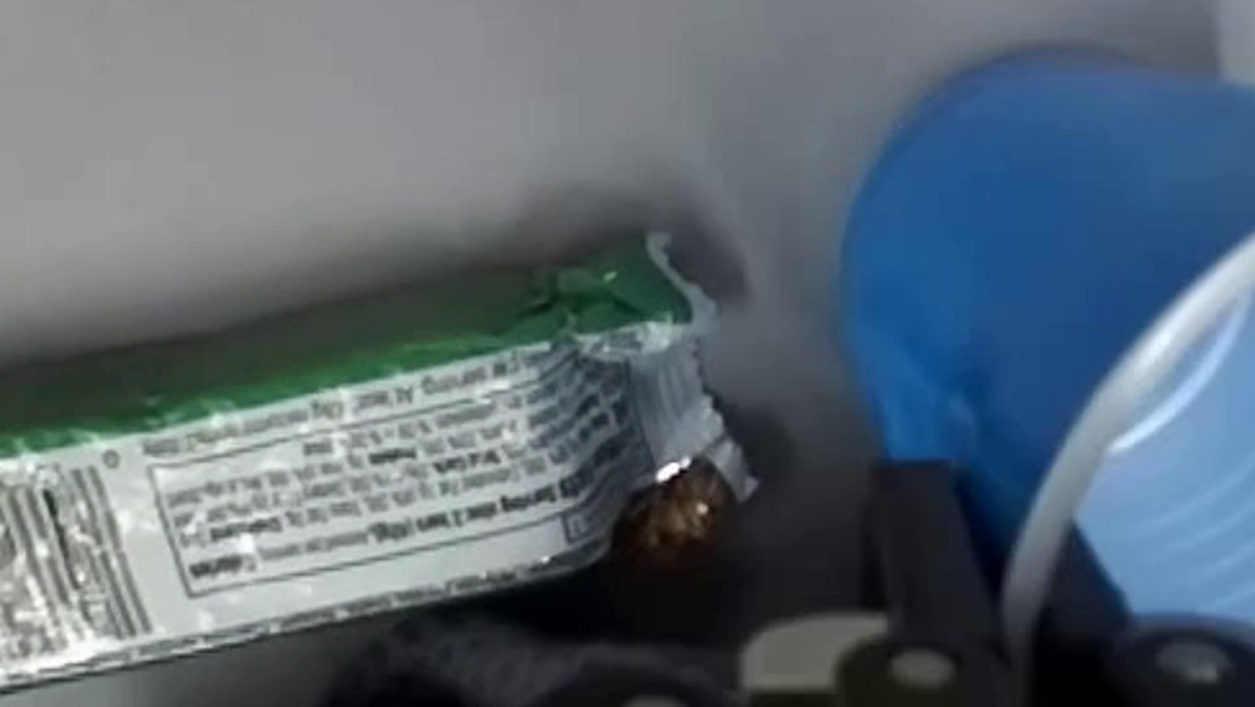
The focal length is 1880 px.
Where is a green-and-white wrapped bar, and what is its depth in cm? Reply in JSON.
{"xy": [214, 471], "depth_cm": 24.0}
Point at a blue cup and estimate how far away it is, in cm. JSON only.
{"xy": [1086, 224], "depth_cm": 17.0}
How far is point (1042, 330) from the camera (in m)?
0.164
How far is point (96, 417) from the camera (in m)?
0.241
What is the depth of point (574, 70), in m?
0.246
